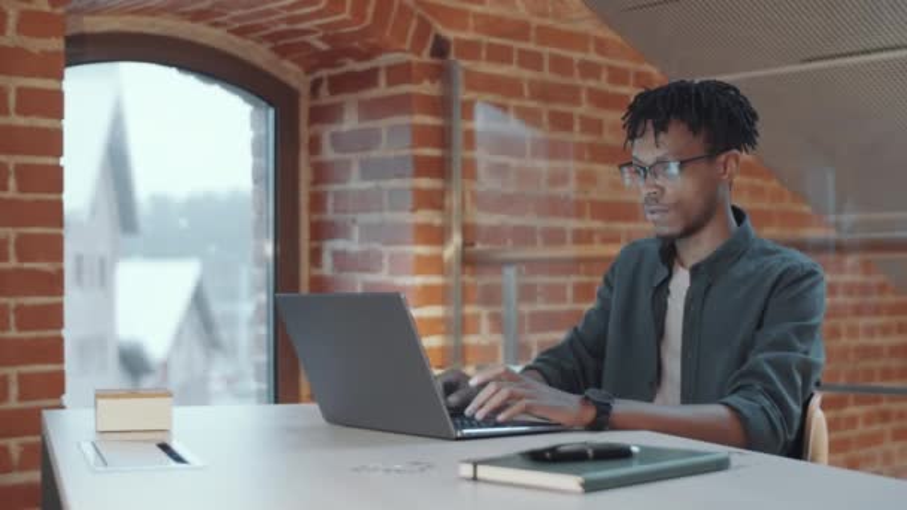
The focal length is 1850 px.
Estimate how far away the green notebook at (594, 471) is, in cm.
222.6
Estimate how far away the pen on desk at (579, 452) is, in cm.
226.3
